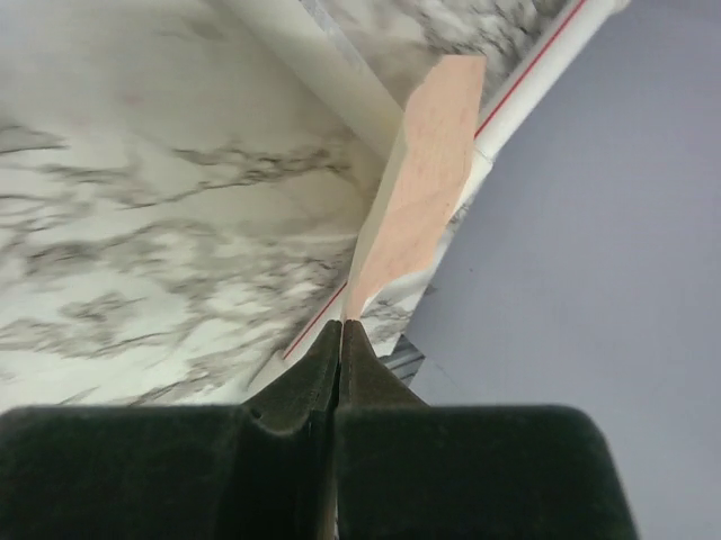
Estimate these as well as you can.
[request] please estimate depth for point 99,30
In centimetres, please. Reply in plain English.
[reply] In camera coordinates, point 99,30 has a depth of 14.6cm.
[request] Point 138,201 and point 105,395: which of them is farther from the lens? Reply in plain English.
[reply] Ranking point 138,201 and point 105,395 by depth, the farther comes out as point 105,395.
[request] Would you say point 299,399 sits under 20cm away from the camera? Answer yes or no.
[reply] yes
